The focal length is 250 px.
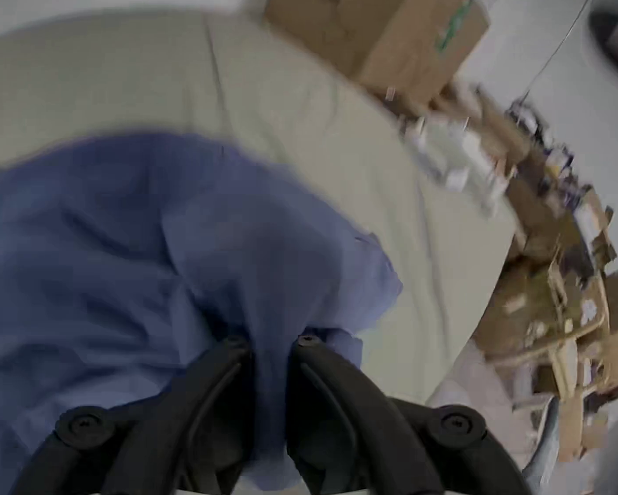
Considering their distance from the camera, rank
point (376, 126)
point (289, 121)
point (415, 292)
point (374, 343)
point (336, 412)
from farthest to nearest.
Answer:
1. point (376, 126)
2. point (289, 121)
3. point (415, 292)
4. point (374, 343)
5. point (336, 412)

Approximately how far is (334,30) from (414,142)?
0.402m

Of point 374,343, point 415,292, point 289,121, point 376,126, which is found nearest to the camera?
point 374,343

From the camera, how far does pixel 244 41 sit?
41.3 cm

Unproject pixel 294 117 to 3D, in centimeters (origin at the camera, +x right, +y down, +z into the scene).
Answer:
(-1.7, -18.2, 32.1)

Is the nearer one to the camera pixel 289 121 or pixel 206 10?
pixel 289 121

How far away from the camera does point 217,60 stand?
325 mm

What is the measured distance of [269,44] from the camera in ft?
1.486

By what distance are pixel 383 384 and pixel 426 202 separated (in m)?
0.279

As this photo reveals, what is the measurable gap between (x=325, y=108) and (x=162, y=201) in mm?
318

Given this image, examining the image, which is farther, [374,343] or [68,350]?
[374,343]

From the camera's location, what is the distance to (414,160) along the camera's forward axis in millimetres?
428

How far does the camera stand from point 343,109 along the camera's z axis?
0.402m

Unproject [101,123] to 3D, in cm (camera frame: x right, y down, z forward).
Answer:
(-21.9, -13.1, 18.0)

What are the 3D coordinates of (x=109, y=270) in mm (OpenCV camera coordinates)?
(-139, 20, 139)

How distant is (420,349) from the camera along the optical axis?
0.232 meters

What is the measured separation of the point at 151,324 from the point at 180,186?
109 mm

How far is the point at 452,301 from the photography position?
28.8 centimetres

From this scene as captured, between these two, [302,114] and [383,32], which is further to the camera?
[383,32]

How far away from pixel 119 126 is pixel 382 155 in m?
0.368

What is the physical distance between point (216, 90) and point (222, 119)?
7.0 cm

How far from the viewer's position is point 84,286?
4.99 inches

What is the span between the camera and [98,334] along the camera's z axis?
12.2cm
